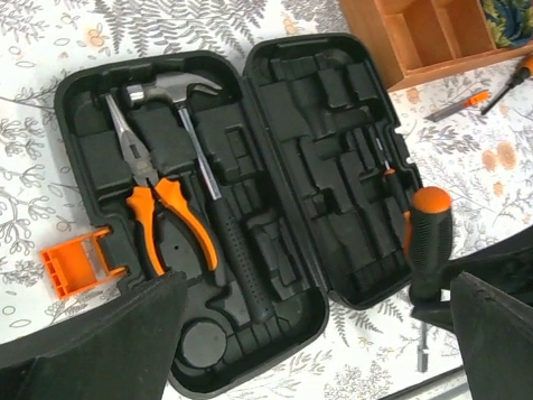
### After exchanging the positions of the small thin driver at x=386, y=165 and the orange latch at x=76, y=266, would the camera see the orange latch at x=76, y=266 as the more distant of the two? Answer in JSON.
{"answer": "yes"}

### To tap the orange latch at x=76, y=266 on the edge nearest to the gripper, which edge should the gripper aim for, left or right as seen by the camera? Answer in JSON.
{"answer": "right"}

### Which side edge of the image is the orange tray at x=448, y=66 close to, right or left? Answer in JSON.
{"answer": "right"}

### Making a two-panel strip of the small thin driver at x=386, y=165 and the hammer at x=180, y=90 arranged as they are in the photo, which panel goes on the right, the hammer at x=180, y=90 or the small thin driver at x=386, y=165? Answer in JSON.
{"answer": "the small thin driver"}

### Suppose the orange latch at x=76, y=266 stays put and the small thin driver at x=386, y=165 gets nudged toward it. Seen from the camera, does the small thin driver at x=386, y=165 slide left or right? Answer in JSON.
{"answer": "left"}

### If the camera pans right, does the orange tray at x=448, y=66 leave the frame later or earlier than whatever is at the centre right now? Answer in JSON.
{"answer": "later"}

